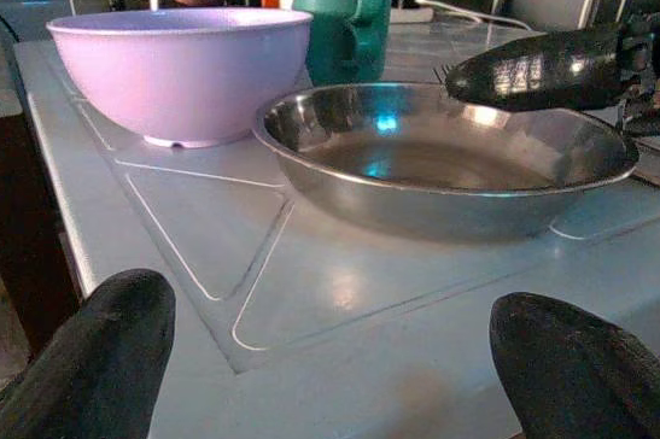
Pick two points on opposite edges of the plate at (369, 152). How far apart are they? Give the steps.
Physical size ≈ 12.4 cm
Edges: (254, 132), (584, 191)
Size in the image = sqrt((584 - 254)^2 + (191 - 132)^2) = 335 px
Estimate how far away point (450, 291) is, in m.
0.15
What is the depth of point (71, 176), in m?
0.24
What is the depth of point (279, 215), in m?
0.20
